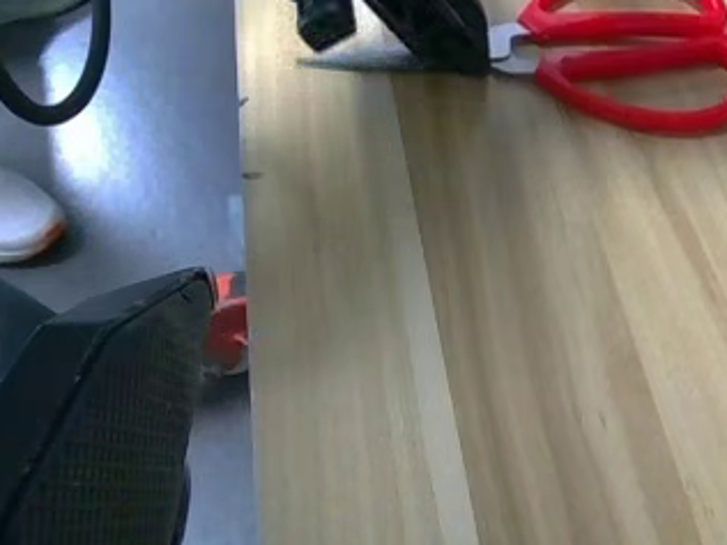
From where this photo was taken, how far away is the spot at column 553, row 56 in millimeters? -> Around 332 millimeters
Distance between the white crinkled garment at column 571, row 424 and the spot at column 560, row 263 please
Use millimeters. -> White crinkled garment not found
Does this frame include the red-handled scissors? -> Yes
